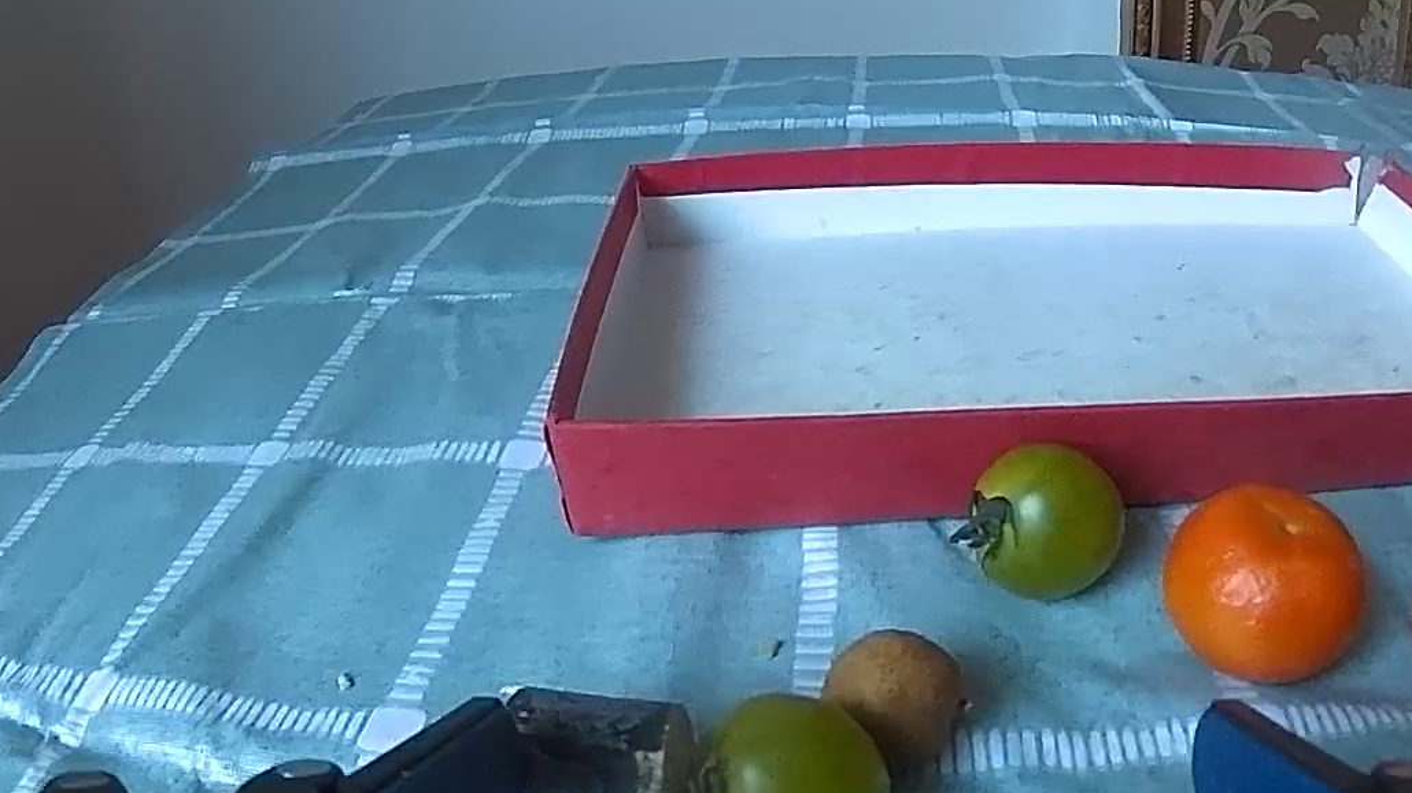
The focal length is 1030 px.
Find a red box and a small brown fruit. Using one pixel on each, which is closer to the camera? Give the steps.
Red box: at (823, 336), depth ≈ 33.1 cm
Small brown fruit: at (899, 682), depth ≈ 18.3 cm
Compare the depths: 18.3 < 33.1
Closer to the camera: small brown fruit
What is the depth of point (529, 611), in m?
0.23
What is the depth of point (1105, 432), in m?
0.24
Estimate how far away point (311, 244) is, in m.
0.44
